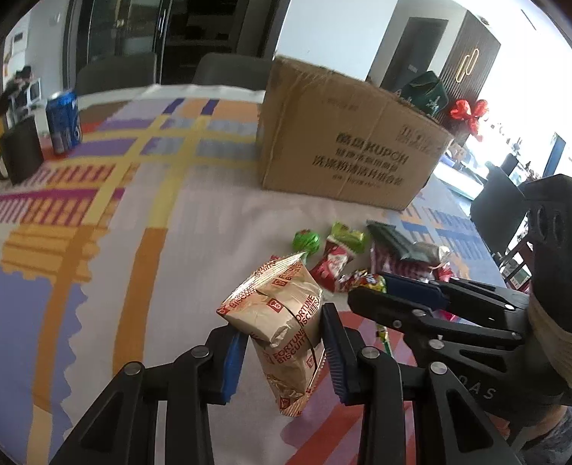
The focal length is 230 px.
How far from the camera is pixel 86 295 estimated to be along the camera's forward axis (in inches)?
5.42

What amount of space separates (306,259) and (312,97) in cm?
15.8

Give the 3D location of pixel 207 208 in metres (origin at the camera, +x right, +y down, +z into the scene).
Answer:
(-0.083, -0.026, 0.238)

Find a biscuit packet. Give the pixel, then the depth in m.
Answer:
[284, 326], 0.094 m

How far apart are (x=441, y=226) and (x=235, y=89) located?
0.647 meters

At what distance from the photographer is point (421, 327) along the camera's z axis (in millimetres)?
92

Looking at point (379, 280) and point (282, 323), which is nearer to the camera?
point (282, 323)

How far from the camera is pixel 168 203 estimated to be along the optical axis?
0.752 ft

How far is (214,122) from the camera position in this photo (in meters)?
0.393

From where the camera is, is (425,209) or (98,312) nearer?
(98,312)

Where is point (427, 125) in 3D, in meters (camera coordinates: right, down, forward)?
(0.167, -0.131, 0.219)

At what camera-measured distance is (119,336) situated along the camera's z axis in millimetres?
129

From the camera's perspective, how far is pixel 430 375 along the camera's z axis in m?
0.057

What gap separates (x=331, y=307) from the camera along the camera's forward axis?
4.37 inches

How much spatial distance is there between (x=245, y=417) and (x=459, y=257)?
38.2 centimetres

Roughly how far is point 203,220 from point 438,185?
0.542 meters

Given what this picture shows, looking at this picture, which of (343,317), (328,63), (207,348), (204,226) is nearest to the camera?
(207,348)

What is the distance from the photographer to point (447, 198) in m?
0.458
